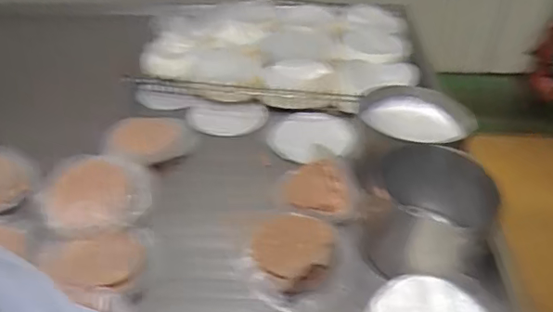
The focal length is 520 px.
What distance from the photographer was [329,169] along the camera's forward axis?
2.275 ft

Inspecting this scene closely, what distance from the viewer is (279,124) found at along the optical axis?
2.704ft

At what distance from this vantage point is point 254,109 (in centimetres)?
86.5

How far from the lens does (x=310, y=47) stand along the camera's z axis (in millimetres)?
961

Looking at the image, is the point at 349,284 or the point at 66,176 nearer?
the point at 349,284

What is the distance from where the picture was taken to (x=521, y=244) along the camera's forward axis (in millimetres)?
1619

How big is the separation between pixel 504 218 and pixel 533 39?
118.1 cm

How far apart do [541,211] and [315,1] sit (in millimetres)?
1081

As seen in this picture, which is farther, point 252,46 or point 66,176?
point 252,46

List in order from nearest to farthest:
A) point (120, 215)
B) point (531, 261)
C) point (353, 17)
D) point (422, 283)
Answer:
point (422, 283)
point (120, 215)
point (353, 17)
point (531, 261)

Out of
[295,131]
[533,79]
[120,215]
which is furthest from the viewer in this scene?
[533,79]

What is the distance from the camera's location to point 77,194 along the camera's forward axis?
64.1cm

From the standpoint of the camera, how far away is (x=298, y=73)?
91.6 cm

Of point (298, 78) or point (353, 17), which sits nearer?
point (298, 78)

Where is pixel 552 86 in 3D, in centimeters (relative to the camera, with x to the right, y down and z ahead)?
(112.4, -28.1, 212.0)

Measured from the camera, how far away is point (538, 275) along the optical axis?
159.9 centimetres

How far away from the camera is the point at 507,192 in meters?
1.661

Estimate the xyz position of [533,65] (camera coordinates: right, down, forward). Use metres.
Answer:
(1.203, -0.424, 2.442)

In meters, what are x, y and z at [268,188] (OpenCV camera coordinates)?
(-0.011, 0.044, 0.709)

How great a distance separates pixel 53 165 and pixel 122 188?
115 mm

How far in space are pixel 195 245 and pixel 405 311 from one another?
258 mm

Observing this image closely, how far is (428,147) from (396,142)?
38 mm

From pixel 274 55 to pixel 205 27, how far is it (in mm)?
161
